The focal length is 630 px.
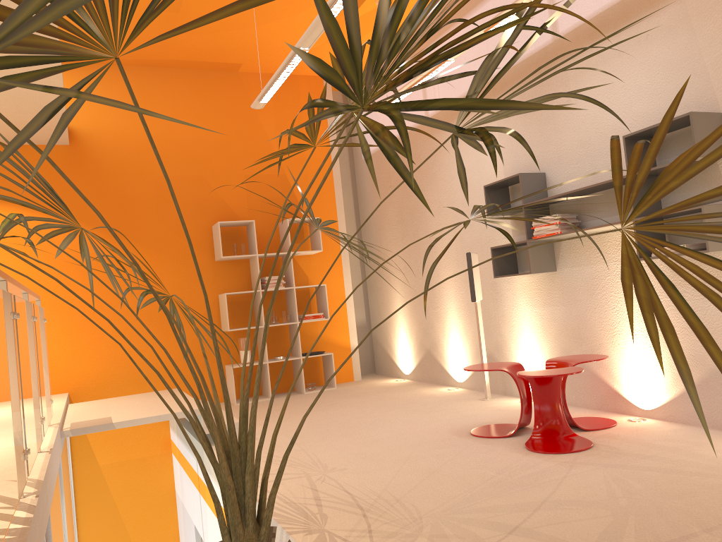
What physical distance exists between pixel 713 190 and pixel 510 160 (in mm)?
3865

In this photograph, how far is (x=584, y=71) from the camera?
4510 mm

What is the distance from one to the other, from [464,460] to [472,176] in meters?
3.01

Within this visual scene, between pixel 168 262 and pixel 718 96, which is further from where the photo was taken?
pixel 168 262

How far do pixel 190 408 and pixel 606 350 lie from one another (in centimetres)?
349

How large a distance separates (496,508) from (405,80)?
2.07 metres

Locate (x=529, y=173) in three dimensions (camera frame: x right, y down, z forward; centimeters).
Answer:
(132, -77, 490)

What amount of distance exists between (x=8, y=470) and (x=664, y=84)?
158 inches

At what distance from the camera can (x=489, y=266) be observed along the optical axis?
5.73 m

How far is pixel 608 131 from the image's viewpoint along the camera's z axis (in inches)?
171

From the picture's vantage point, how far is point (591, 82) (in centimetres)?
445

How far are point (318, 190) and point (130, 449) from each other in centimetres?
597

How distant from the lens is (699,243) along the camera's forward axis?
377 cm

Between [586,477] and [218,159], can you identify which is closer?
[586,477]

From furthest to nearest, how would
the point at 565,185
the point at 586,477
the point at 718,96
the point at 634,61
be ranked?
the point at 565,185 → the point at 634,61 → the point at 718,96 → the point at 586,477

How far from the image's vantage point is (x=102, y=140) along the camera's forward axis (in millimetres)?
6796

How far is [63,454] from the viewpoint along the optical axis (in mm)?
5311

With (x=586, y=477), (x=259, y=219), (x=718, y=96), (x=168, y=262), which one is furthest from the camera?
(x=259, y=219)

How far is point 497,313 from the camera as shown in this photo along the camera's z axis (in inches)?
224

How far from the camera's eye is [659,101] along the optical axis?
156 inches

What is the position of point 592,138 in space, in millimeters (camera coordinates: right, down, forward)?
(1661, -948, 4484)

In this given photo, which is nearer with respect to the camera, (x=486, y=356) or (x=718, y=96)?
(x=718, y=96)

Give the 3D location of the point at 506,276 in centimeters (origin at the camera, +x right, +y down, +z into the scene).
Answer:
(119, 4, 511)
